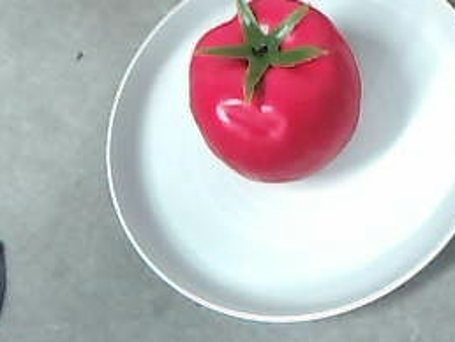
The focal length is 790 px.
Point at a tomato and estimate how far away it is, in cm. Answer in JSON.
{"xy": [274, 90], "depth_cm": 33.3}
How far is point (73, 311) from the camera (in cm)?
38.5
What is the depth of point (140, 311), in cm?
37.5
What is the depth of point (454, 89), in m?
0.367
